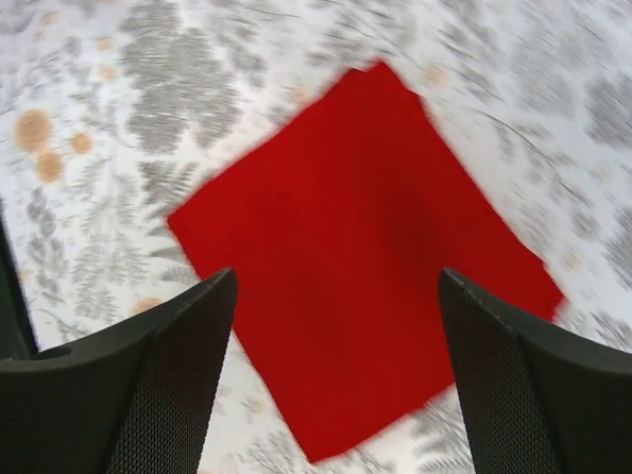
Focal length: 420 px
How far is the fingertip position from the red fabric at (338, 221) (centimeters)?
16.7 centimetres
